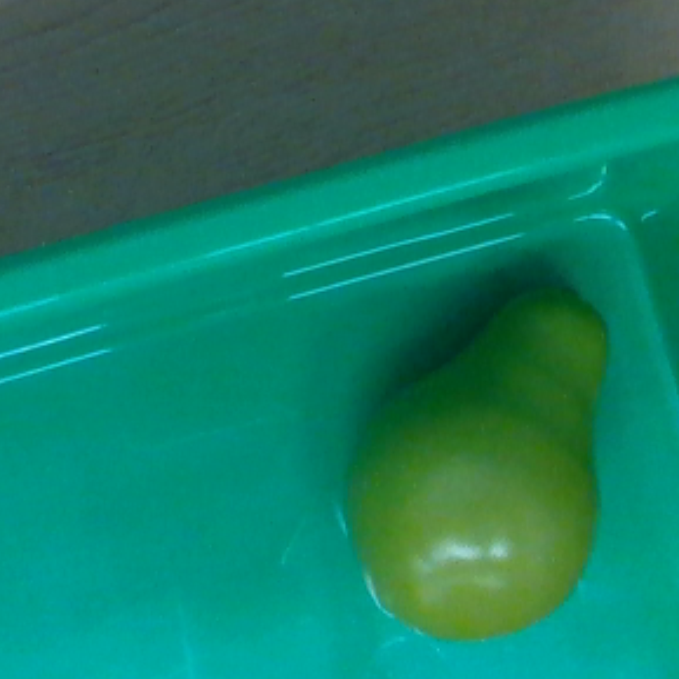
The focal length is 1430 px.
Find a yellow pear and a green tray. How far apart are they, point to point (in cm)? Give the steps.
Yellow pear: at (473, 489), depth ≈ 34.9 cm
Green tray: at (36, 480), depth ≈ 40.2 cm
Offset across the image ≈ 11.5 cm
Depth offset = 40.2 - 34.9 = 5.3 cm
Straight-line distance = √(offset across the image² + depth offset²) = √(11.5² + 5.3²) = 12.7 cm
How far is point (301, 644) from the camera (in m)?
0.407
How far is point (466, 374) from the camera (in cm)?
37.2
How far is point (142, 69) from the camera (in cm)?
40.9
